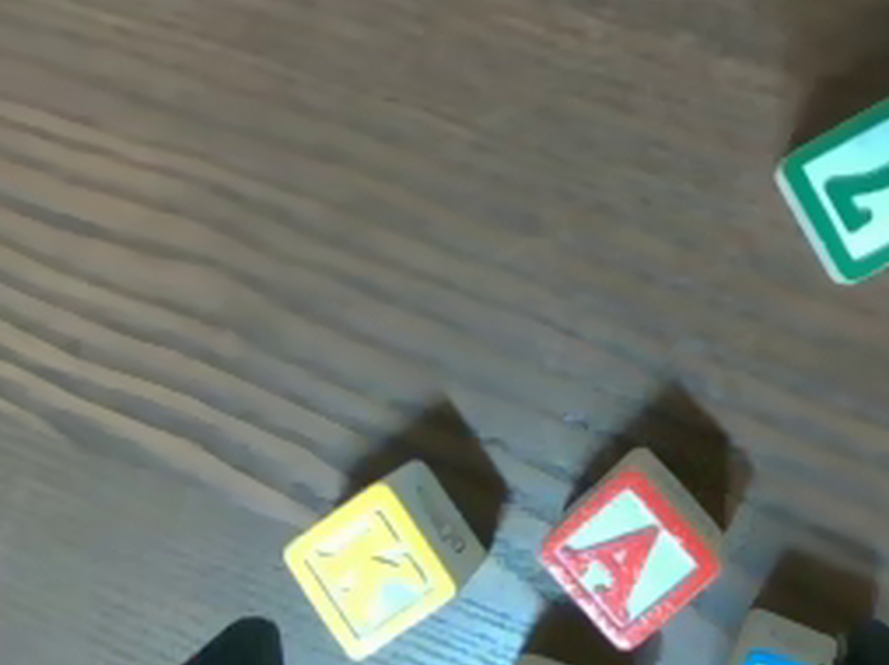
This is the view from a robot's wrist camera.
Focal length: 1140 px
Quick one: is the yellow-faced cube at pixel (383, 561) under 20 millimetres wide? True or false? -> false
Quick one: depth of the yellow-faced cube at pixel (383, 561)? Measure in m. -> around 0.251 metres
